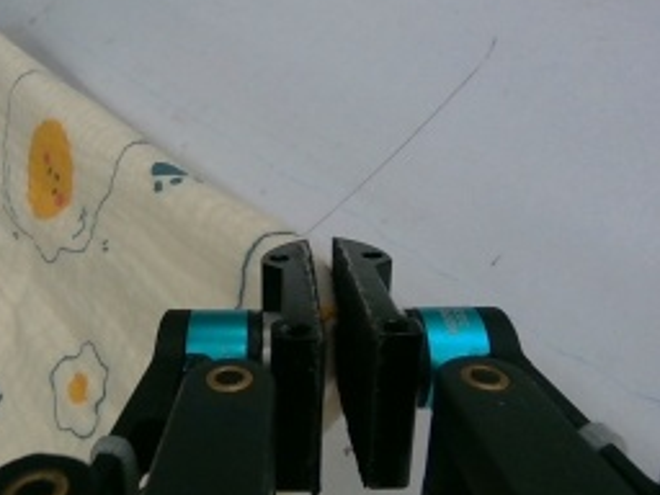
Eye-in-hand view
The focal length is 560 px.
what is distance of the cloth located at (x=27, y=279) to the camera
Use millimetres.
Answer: 213
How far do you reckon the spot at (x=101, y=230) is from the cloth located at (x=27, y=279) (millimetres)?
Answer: 53
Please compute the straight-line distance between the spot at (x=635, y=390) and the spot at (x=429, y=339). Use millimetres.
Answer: 92
